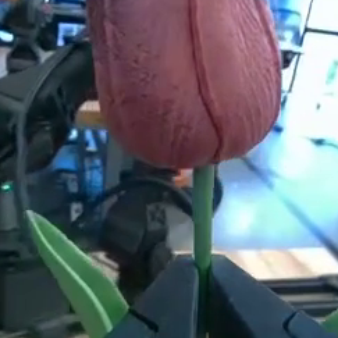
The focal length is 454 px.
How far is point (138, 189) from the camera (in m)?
0.548
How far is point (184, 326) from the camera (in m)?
0.070
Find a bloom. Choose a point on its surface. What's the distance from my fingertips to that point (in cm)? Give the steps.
Where the fingertips would meet: pixel (211, 278), depth ≈ 10.9 cm
Bloom: pixel (177, 50), depth ≈ 8.4 cm
Ahead = object depth − fingertip depth = 8.4 − 10.9 = -2.5 cm
Right of the fingertips ≈ -0.9 cm
Down from the fingertips ≈ -4.6 cm
Straight-line distance = √(ahead² + right² + down²) = √((-2.5)² + (-0.9)² + (-4.6)²) = 5.3 cm
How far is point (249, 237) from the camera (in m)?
2.546
